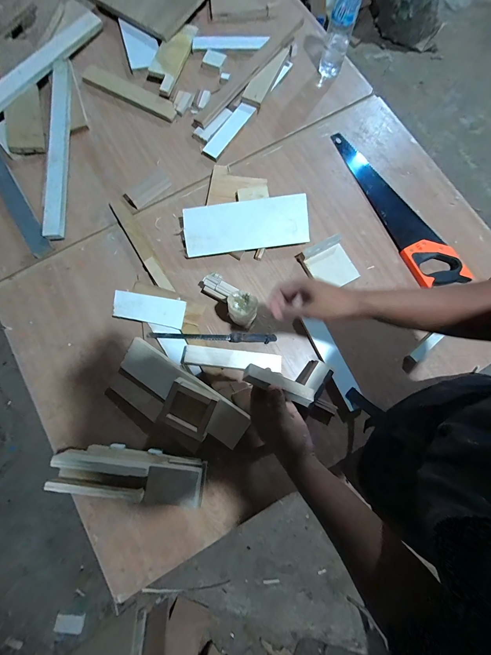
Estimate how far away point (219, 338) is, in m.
0.612
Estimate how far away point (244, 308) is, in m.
0.553
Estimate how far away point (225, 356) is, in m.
0.588
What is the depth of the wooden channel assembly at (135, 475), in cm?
53.3
